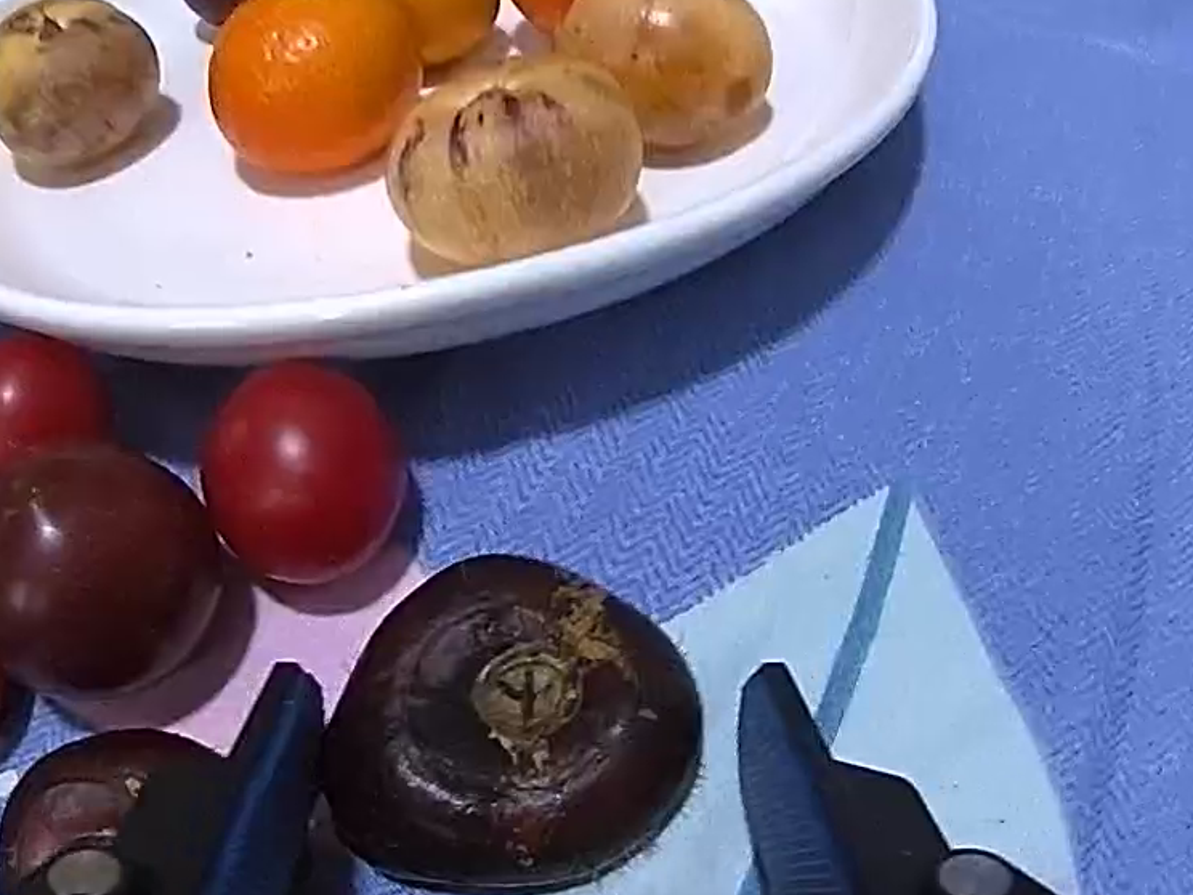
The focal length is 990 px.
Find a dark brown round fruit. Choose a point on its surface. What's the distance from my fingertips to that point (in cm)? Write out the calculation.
Where the fingertips would meet: at (544, 709), depth ≈ 12.9 cm
Dark brown round fruit: at (515, 722), depth ≈ 11.3 cm
Ahead = object depth − fingertip depth = 11.3 − 12.9 = -1.6 cm
Right of the fingertips ≈ -0.4 cm
Down from the fingertips ≈ -0.3 cm
Total distance = √(ahead² + right² + down²) = √((-1.6)² + (-0.4)² + (-0.3)²) = 1.7 cm
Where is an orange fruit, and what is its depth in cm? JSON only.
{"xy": [319, 56], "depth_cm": 18.2}
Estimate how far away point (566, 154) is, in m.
0.150
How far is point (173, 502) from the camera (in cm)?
12.9
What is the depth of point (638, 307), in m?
0.183
